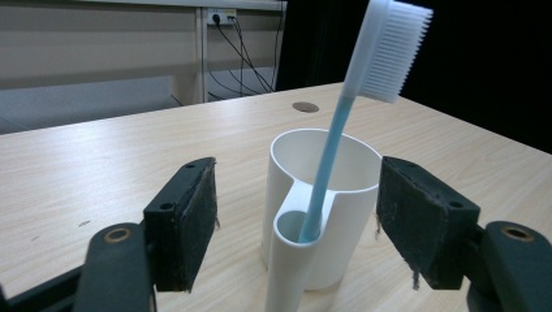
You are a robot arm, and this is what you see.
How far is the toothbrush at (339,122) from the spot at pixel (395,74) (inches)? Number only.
0.9
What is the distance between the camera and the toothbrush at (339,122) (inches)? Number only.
3.7
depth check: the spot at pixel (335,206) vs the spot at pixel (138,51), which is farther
spot at pixel (138,51)
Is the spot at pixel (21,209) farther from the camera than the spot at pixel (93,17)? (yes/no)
no
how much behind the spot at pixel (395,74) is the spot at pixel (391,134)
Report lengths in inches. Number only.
14.5
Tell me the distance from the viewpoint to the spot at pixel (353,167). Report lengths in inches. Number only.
8.2
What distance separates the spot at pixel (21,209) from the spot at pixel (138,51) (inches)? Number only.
52.9
